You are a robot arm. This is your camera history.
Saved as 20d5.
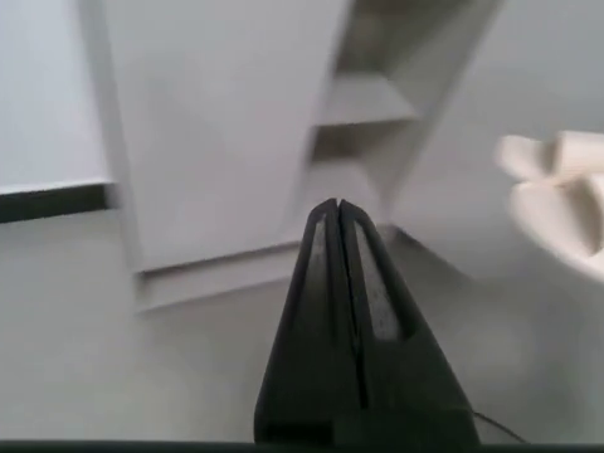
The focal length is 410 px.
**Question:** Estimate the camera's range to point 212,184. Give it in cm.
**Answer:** around 47.0 centimetres

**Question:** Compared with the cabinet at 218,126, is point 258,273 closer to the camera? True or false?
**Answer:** false

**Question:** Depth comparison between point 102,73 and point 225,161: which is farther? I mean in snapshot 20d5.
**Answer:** point 225,161

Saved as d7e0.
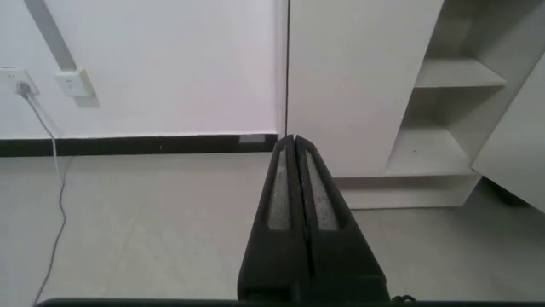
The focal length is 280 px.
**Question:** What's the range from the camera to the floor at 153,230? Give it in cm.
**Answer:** around 66.1 centimetres

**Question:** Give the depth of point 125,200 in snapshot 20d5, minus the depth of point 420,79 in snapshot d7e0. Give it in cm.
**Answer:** -9.2 centimetres

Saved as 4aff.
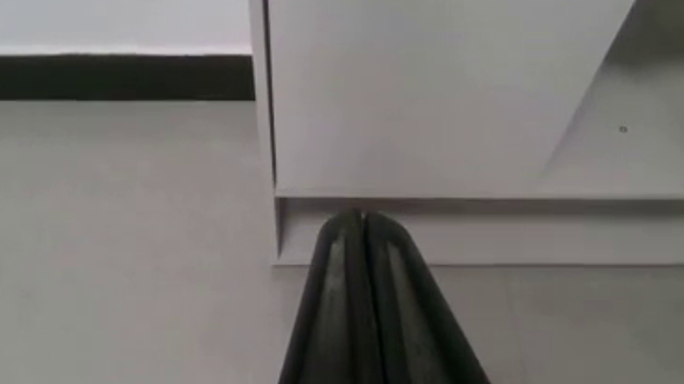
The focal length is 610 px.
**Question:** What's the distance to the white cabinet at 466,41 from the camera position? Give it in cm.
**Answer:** around 40.4 centimetres

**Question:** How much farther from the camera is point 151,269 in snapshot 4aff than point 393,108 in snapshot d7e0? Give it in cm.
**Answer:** 9.5 centimetres

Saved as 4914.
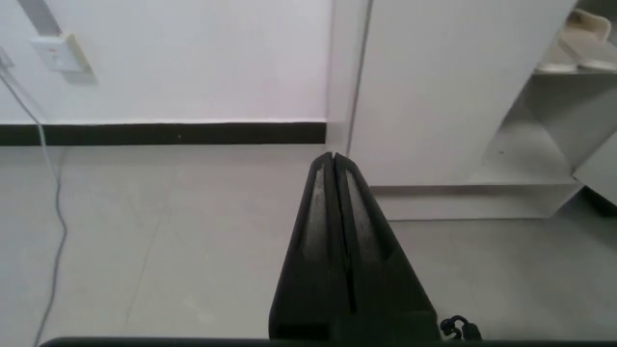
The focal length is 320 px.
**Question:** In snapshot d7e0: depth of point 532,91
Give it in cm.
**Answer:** around 47.8 centimetres

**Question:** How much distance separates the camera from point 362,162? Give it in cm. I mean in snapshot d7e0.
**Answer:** around 59.4 centimetres

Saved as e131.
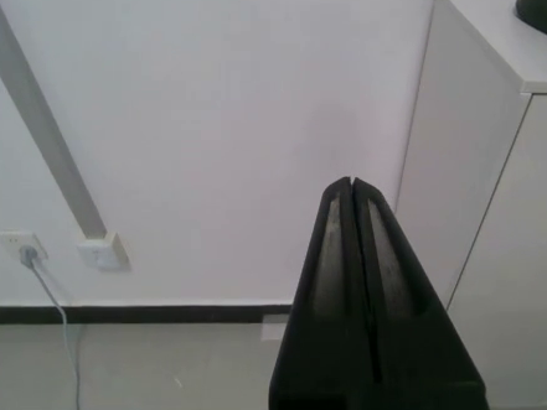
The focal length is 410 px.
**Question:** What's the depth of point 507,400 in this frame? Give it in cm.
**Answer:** around 61.8 centimetres

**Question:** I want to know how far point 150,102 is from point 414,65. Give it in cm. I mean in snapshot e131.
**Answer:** around 35.5 centimetres

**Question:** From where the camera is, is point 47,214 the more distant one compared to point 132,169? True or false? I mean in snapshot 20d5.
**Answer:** true

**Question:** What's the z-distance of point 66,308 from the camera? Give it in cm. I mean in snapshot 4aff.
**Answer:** around 57.1 centimetres

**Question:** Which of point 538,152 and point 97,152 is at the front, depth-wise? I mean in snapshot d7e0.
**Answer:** point 538,152

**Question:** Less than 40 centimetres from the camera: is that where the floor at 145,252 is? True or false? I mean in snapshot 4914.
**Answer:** false

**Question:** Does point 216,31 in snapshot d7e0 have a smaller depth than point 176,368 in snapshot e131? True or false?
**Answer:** true

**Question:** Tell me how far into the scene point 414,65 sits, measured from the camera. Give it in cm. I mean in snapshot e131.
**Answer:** around 50.9 centimetres

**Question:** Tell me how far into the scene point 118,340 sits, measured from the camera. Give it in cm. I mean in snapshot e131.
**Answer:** around 87.8 centimetres

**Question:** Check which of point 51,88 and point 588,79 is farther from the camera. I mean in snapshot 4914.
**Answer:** point 51,88

